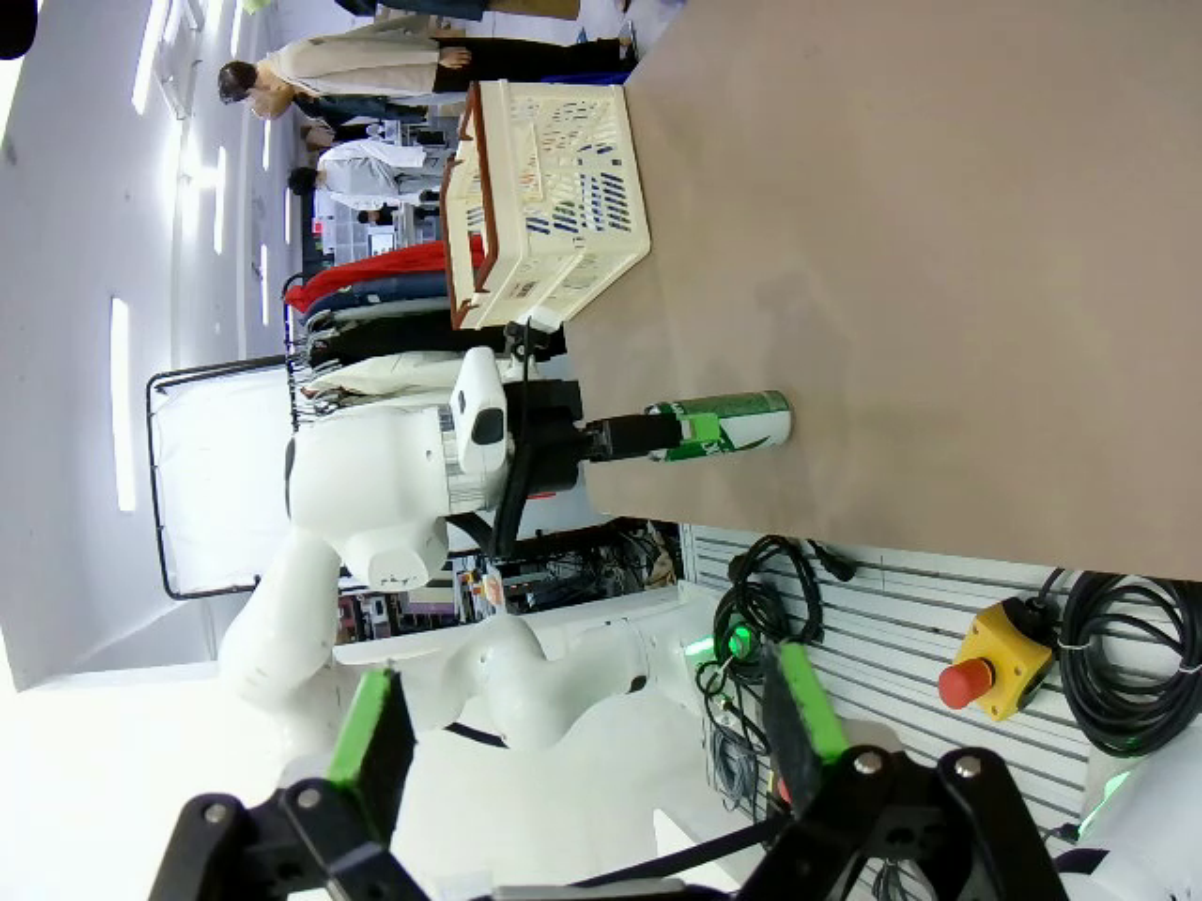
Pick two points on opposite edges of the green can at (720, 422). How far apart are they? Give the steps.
Real size ≈ 5.0 cm
Edge pixels: (717, 397), (724, 453)
Apparent size = √((724 − 717)² + (453 − 397)²) = 56 px
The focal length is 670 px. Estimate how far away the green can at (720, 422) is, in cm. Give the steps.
Distance = focal length × real size ÷ apparent size = 670 × 5.0 ÷ 56 = 59.8 cm
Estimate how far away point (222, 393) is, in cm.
251.0
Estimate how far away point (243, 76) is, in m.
2.026
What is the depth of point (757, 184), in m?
0.586
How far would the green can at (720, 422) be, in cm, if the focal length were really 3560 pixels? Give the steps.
Distance = focal length × real size ÷ apparent size = 3560 × 5.0 ÷ 56 = 317.9 cm
